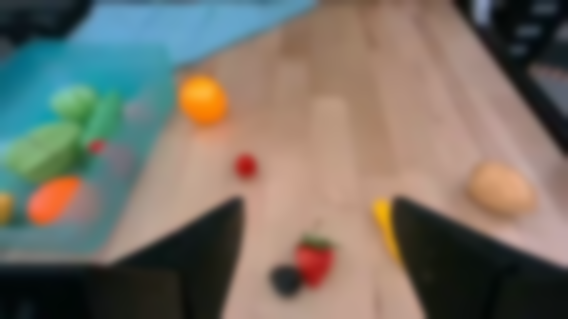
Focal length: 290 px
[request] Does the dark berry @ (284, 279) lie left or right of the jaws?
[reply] left
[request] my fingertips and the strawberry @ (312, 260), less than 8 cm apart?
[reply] no
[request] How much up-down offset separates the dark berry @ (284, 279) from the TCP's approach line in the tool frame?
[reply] down: 11 cm
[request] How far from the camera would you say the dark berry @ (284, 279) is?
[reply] 23 cm
